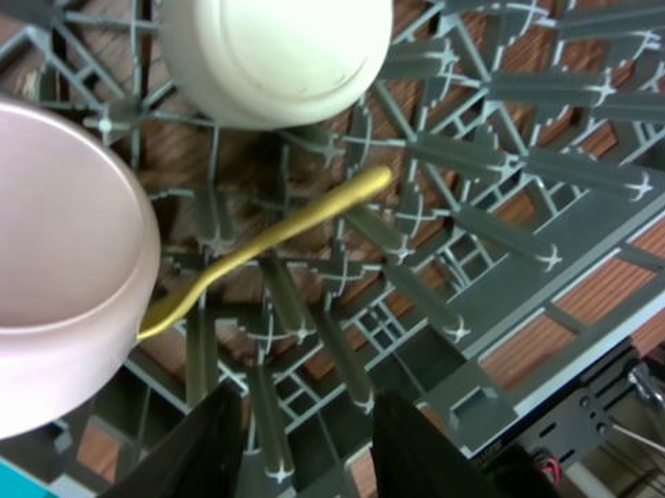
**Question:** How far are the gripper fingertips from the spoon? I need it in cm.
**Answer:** approx 15.3 cm

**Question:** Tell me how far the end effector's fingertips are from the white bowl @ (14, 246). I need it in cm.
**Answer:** Approximately 9.7 cm.

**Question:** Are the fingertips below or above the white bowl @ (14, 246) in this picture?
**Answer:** Below.

